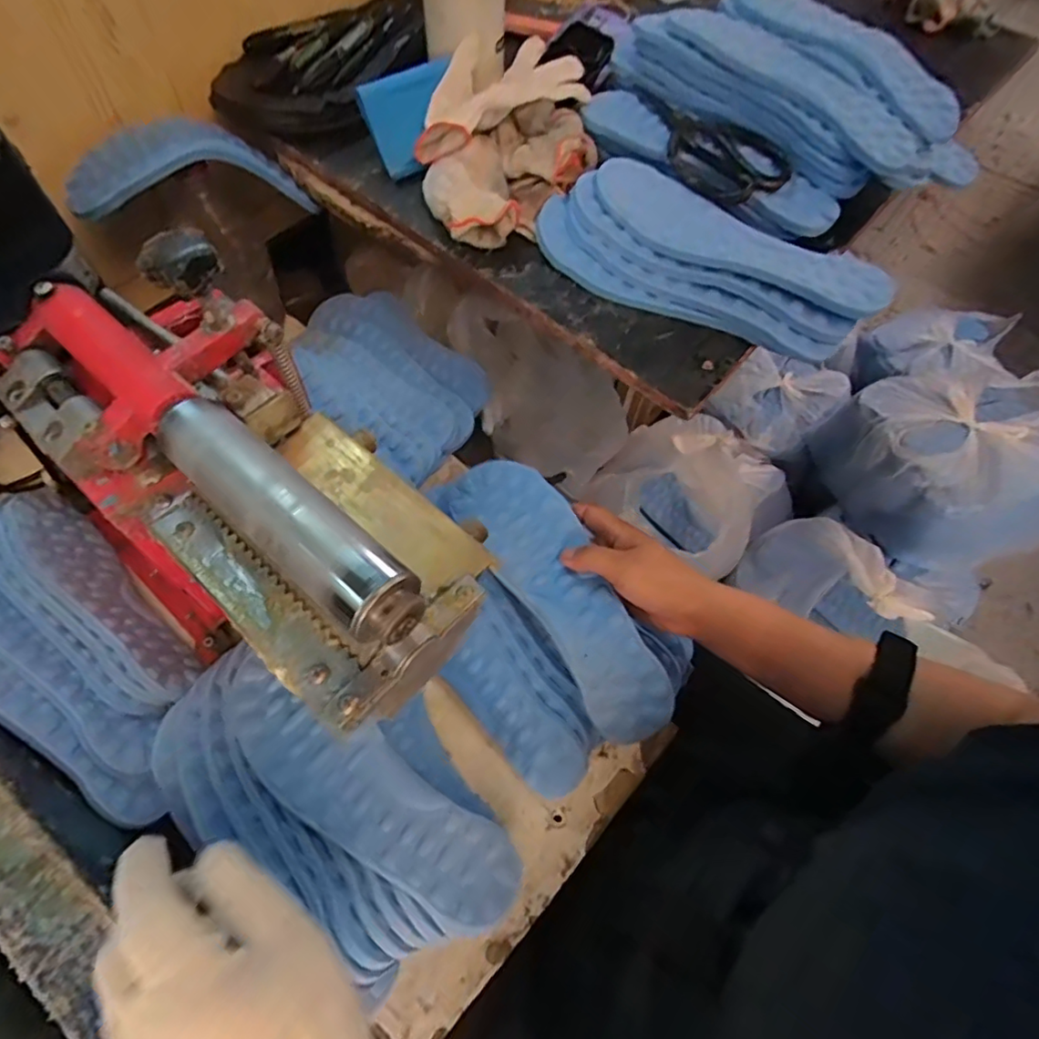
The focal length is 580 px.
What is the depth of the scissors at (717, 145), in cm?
52.1
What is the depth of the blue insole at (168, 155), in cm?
52.9
